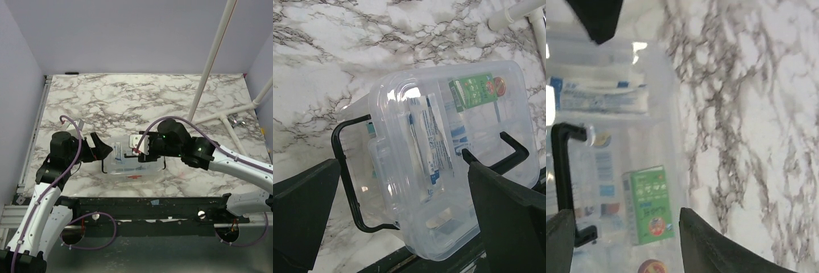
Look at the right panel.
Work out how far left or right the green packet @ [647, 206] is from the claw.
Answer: 1.3 cm right.
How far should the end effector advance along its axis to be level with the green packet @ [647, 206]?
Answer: Roughly 6.1 cm.
